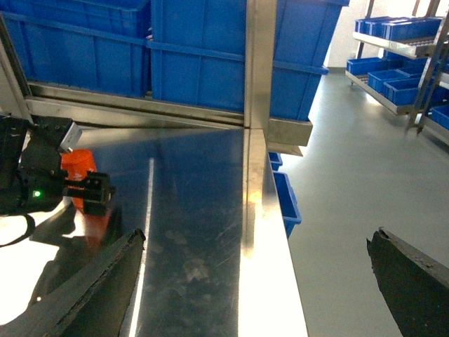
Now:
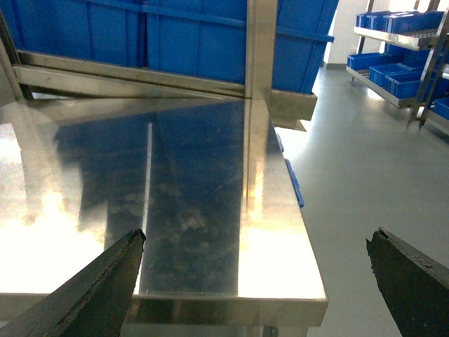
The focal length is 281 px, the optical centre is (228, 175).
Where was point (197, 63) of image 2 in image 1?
[198, 93]
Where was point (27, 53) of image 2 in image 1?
[37, 85]
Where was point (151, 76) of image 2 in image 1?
[155, 106]
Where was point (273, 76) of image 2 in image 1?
[271, 105]
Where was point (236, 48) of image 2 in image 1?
[235, 79]
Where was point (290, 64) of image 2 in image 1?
[287, 94]
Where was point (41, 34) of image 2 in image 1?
[51, 65]
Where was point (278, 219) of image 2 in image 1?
[271, 269]
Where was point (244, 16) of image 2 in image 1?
[243, 51]
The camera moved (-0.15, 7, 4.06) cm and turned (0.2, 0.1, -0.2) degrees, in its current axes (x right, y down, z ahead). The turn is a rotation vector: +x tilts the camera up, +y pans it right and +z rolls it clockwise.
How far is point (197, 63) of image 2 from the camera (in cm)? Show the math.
Same point in image 1: (198, 93)
Lens distortion: small
Without the rotation = (198, 93) rotated by (-0.2, -0.1, 0.2) degrees = (198, 94)
Disparity in y = 94 - 63 = 31 px
Pixels from centre = 94 - 175 = -81 px
Depth = (focal length × move down - pixels from centre × move ahead) / disparity = (281 × 7 - (-81) × 4.06) / 31 = (1967 - (-328.86)) / 31 = 2295.86 / 31 = 74.1 cm
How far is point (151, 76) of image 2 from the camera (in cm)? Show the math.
Same point in image 1: (155, 106)
Lens distortion: small
Without the rotation = (155, 106) rotated by (-0.2, -0.1, 0.2) degrees = (155, 107)
Disparity in y = 107 - 76 = 31 px
Pixels from centre = 107 - 175 = -68 px
Depth = (focal length × move down - pixels from centre × move ahead) / disparity = (281 × 7 - (-68) × 4.06) / 31 = (1967 - (-276.08)) / 31 = 2243.08 / 31 = 72.4 cm
